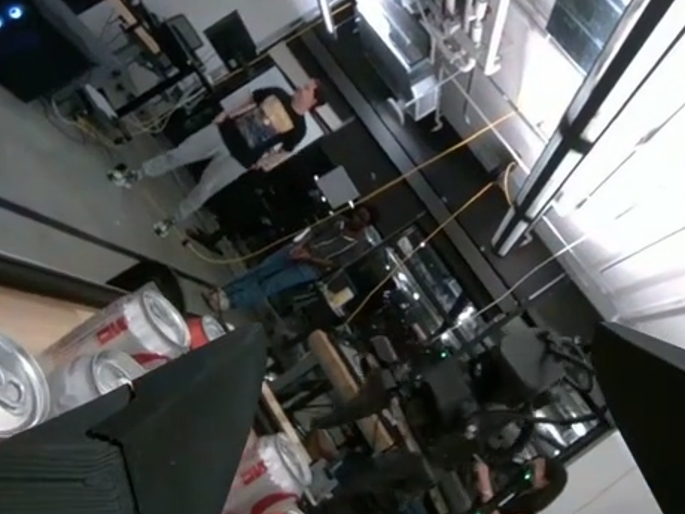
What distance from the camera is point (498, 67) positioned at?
11.020 ft

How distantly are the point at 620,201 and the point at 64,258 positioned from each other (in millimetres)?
3038

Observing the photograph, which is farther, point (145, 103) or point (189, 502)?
point (145, 103)

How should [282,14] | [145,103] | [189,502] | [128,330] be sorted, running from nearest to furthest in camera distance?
[189,502] < [128,330] < [145,103] < [282,14]

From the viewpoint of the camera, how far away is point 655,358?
3.17 inches

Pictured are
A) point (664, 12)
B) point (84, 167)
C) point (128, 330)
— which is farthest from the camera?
point (84, 167)

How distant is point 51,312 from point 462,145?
396.5 centimetres

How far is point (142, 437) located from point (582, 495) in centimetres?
320.5

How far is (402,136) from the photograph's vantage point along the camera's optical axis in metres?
4.167

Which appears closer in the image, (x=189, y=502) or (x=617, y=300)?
(x=189, y=502)

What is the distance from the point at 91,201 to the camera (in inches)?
114.82

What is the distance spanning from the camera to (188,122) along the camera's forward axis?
4037mm

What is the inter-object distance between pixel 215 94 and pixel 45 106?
112.2cm

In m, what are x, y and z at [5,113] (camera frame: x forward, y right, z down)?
(2.658, -1.744, -0.743)

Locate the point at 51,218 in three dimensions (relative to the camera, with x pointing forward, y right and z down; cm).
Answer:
(234.8, -134.0, -17.9)

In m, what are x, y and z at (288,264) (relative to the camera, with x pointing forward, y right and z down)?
(3.554, -0.384, 0.055)

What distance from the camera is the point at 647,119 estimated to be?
7.570ft

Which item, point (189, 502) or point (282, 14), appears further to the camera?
point (282, 14)

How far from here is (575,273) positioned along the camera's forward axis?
374.8 cm

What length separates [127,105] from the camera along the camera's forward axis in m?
3.572

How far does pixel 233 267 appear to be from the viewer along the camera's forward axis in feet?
13.552

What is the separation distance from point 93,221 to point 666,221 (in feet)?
10.505

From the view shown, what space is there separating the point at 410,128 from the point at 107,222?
249.6 cm
